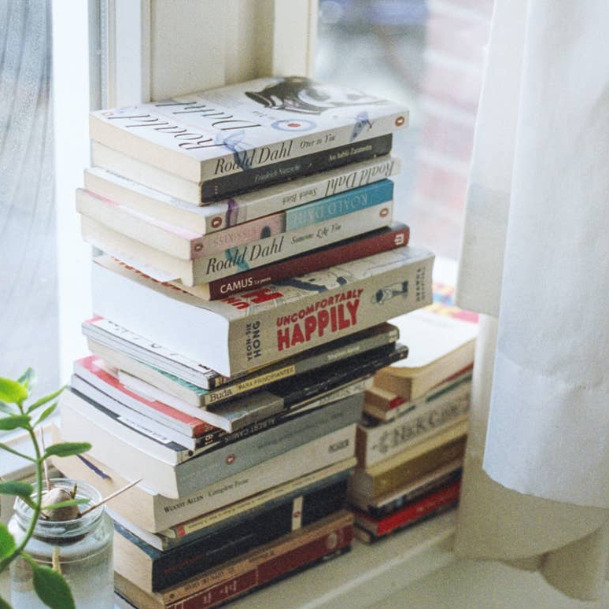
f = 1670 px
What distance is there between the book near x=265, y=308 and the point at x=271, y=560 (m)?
Roughly 0.24 meters
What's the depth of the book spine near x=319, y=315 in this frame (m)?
Roughly 1.28 meters
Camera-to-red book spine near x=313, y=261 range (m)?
Roughly 1.29 meters
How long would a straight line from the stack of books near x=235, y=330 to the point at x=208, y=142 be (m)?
Roughly 0.14 meters
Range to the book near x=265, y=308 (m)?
Roughly 1.24 meters
